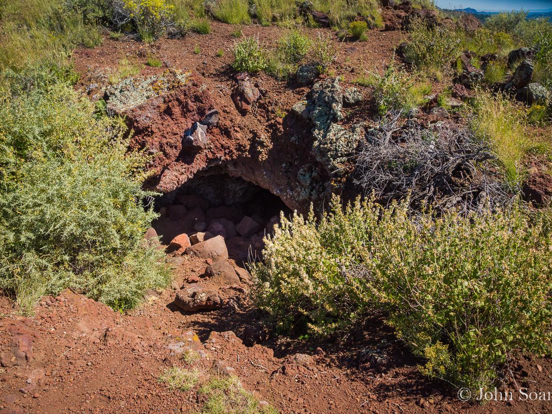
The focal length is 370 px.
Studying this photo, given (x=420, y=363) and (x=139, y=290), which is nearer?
(x=420, y=363)

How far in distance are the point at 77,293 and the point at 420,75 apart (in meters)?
5.74

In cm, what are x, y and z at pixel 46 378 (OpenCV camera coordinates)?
(-172, 129, 278)

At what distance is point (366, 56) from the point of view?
6662mm

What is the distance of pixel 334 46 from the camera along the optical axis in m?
6.97

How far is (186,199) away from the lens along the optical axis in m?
6.90

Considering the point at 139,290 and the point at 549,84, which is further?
the point at 549,84

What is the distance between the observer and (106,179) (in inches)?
169

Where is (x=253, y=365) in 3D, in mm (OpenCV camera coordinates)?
(-188, 1329, 3134)

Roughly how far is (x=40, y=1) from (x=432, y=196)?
364 inches

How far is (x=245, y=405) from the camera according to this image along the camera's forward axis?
99.7 inches

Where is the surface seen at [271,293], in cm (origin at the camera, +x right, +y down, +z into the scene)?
(-5, 83, 361)

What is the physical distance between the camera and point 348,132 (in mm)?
5273

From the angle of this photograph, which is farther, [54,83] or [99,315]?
[54,83]

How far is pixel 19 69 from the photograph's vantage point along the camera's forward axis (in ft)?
21.7

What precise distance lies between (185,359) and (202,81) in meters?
4.90

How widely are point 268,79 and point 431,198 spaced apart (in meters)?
3.62

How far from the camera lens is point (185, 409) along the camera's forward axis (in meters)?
2.52

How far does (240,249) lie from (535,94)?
16.0 ft

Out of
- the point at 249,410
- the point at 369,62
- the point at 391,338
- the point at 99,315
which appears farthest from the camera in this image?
the point at 369,62

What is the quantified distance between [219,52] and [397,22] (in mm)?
3593

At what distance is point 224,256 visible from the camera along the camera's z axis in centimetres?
580

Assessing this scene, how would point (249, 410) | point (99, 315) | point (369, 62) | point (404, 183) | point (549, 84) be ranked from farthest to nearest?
point (369, 62), point (549, 84), point (404, 183), point (99, 315), point (249, 410)
